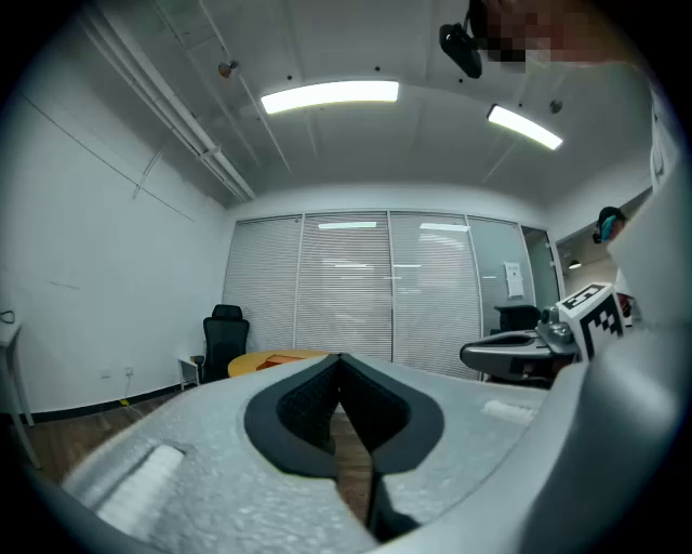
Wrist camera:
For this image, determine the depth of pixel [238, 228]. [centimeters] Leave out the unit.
218.6
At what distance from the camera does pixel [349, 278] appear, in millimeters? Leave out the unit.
1876
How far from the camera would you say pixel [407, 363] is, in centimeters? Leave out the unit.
161.5
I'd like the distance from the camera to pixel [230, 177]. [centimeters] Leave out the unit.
179.6
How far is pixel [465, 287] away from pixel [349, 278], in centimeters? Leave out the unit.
143.0
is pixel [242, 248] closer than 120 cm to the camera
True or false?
false
